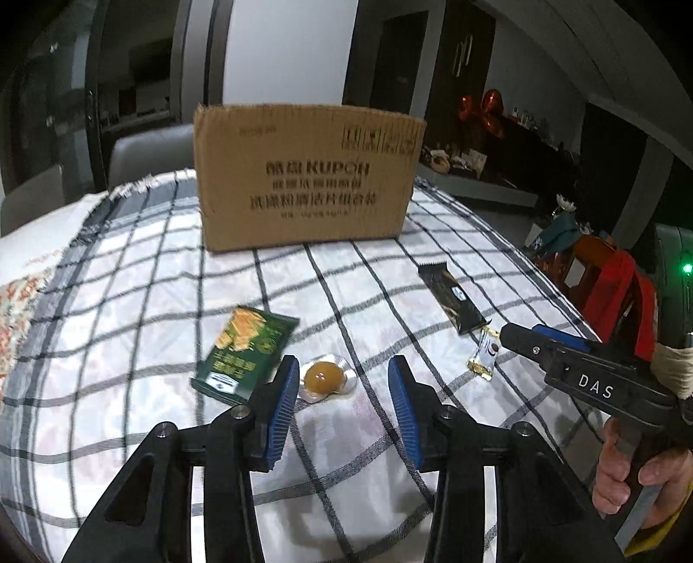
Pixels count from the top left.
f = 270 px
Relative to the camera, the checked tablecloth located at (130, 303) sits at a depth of 19.6 cm.
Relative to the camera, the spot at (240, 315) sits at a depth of 19.6 cm.
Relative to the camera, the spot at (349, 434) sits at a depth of 15.1 cm.
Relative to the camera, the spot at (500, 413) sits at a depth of 16.8 cm.
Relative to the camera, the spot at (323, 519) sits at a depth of 10.8 cm.
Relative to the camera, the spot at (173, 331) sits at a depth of 18.6 cm.
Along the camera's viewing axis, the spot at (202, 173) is 19.7 cm out.
